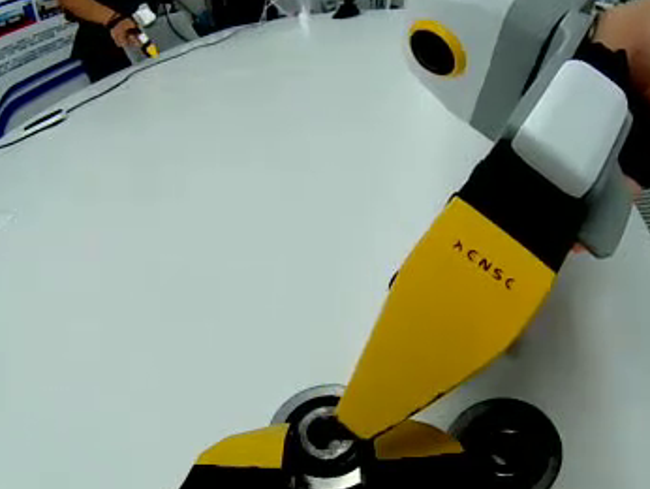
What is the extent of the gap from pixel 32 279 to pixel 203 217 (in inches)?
5.84

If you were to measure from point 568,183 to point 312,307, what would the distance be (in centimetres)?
14.1

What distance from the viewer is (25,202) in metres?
0.367

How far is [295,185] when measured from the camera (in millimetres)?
295

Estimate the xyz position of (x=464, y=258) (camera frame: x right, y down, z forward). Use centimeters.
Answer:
(3.1, 0.3, 8.4)

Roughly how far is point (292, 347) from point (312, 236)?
0.084m

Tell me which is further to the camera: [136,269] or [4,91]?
[4,91]

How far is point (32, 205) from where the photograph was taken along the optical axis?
35.4cm

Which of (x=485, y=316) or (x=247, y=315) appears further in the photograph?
(x=247, y=315)

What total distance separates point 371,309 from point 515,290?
0.378 ft

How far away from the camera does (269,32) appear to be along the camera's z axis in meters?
1.105

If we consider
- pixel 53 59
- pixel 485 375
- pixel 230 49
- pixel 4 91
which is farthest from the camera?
pixel 53 59

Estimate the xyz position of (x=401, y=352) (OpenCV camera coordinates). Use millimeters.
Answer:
(18, 25, 90)

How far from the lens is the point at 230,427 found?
147mm

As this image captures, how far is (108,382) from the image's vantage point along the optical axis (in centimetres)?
16.9

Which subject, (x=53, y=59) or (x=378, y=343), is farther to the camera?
(x=53, y=59)

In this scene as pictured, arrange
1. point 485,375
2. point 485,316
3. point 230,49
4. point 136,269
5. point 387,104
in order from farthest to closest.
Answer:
point 230,49 → point 387,104 → point 136,269 → point 485,375 → point 485,316

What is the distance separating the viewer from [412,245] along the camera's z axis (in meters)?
0.224

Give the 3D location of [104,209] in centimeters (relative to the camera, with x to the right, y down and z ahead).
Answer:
(-19.6, -3.1, 31.4)

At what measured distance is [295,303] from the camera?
0.200 metres

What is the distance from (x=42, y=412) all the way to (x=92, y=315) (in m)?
0.071

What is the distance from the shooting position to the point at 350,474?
0.110m

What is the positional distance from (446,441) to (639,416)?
107mm
